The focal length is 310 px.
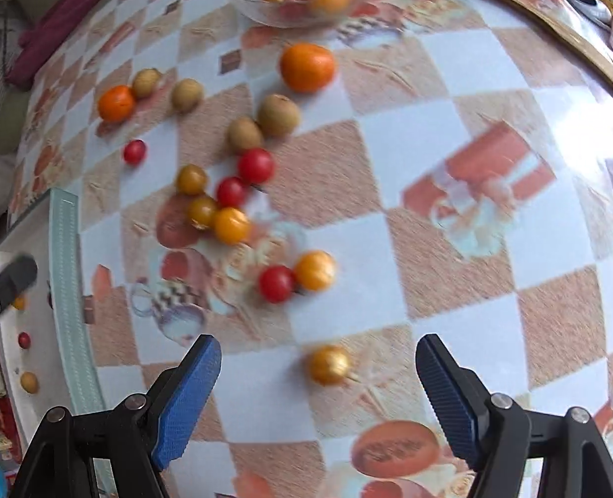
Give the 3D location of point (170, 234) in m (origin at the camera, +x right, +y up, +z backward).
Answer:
(-0.097, 0.011, -0.203)

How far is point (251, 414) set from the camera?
17.2 cm

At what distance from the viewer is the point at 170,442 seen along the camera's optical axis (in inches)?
2.49

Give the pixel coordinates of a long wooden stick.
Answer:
[523, 10]

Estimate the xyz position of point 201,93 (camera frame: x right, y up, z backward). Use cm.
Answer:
(-8.1, 11.9, -20.3)

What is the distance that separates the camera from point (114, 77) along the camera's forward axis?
0.258 m

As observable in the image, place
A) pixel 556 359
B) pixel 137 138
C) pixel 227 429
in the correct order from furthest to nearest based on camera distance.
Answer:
1. pixel 137 138
2. pixel 227 429
3. pixel 556 359

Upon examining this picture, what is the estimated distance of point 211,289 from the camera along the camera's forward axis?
0.189m

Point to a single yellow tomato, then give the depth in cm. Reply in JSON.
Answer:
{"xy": [329, 364], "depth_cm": 14.8}

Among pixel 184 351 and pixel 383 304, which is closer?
pixel 383 304

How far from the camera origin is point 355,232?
170mm

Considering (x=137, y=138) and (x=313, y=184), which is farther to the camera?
(x=137, y=138)

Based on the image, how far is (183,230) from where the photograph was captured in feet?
0.658

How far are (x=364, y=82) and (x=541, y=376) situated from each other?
217 millimetres

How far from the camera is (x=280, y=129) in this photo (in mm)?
174

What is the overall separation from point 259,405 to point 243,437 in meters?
0.029

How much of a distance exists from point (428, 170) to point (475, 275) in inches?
2.58

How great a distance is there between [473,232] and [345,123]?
102 millimetres

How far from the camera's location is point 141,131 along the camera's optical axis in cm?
22.8
